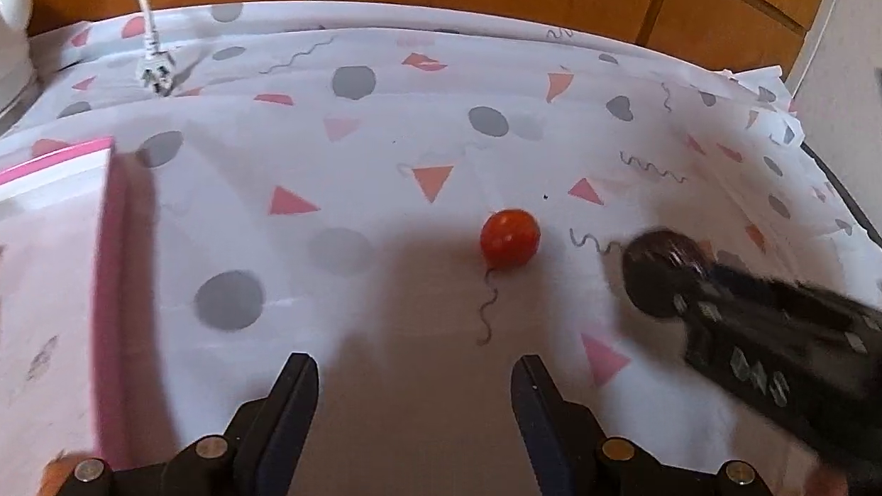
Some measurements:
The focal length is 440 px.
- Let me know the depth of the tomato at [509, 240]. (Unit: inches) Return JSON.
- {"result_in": 7.8}
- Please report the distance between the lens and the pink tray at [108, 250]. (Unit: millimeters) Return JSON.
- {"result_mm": 152}
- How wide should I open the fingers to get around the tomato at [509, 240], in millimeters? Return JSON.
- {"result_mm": 30}
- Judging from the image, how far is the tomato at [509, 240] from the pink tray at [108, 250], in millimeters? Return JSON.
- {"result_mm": 178}
